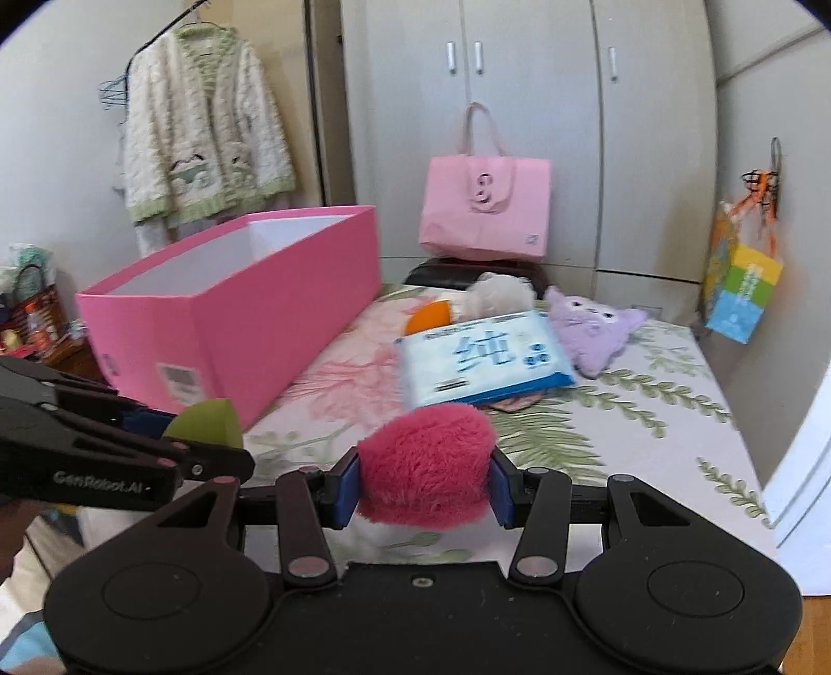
- From the camera's view, does putting your hand on the right side of the purple plush and pushing move the purple plush toward the fuzzy pink ball?
- Yes
- Which way does the fuzzy pink ball slide in the picture if it's pulled away from the purple plush, left or right?
- Left
